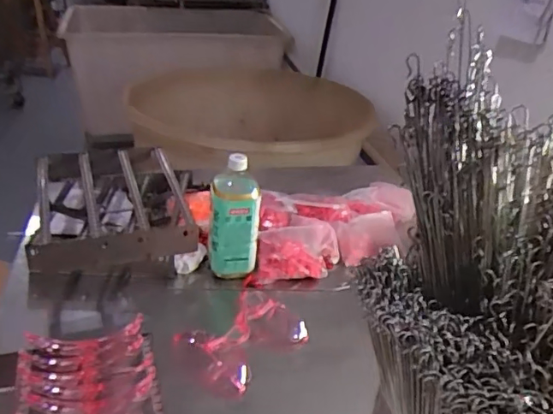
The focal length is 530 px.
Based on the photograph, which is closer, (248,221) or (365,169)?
(248,221)

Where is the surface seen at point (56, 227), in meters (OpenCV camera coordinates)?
(-0.432, 0.040, 1.049)

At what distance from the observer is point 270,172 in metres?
1.316

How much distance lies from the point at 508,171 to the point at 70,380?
52.1 centimetres

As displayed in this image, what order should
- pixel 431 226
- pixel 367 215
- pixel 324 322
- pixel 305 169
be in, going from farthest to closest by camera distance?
1. pixel 305 169
2. pixel 367 215
3. pixel 324 322
4. pixel 431 226

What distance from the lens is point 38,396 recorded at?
23.57 inches

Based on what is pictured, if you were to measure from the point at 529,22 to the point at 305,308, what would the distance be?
78.8 centimetres

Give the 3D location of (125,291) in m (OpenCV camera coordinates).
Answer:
(-0.265, 0.148, 0.935)

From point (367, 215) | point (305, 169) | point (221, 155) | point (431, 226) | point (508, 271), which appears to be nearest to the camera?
point (508, 271)

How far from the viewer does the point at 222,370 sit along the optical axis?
2.613 feet

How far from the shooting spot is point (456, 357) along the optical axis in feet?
1.216

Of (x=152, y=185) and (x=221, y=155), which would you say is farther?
(x=221, y=155)

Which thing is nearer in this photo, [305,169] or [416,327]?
[416,327]

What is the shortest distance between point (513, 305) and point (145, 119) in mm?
1444

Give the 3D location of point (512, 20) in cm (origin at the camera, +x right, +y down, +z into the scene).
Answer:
(52.7, -41.8, 119.1)

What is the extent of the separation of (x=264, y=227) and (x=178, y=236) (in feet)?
0.677

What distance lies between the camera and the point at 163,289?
0.932 m

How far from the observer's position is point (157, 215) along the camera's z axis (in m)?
1.108

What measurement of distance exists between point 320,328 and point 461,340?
20.17 inches

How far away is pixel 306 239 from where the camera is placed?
1033mm

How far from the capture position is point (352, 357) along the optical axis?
2.703 feet

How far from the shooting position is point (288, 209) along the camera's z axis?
108.6 cm

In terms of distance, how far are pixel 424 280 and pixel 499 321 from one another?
100 millimetres
